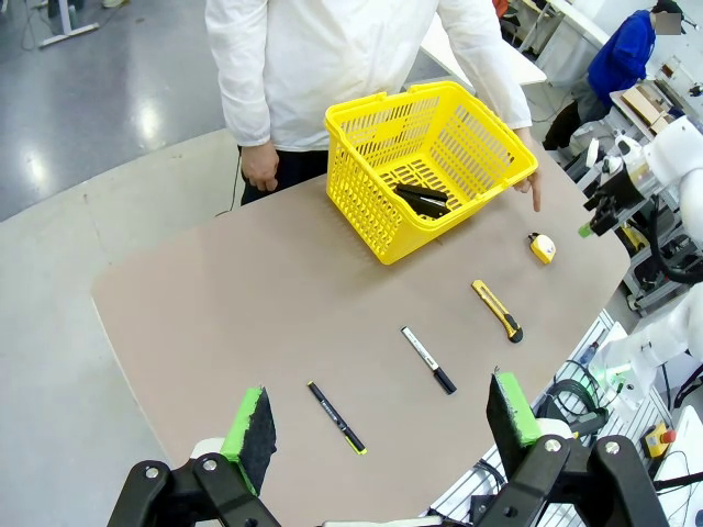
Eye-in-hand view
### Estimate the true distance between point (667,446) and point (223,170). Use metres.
around 2.07 metres

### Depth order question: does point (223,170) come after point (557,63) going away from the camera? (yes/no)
no

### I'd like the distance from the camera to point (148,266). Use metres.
around 0.59 metres

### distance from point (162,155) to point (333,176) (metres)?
around 1.46 metres

